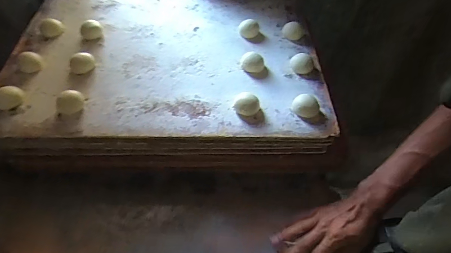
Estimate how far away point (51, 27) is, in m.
0.636
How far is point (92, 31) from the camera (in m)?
0.623
